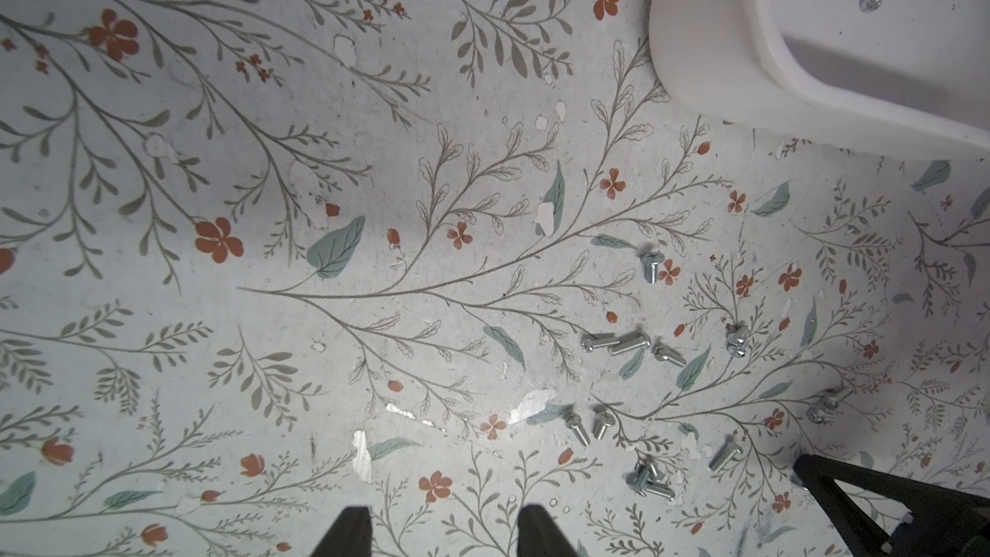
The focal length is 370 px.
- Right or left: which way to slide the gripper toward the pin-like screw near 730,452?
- For alignment with the pin-like screw near 730,452, the direction of travel is right.
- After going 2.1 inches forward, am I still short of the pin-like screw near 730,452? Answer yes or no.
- Yes.
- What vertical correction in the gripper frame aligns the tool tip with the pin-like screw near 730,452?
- The up/down move of the end effector in its own frame that lines it up with the pin-like screw near 730,452 is 3.9 inches down.
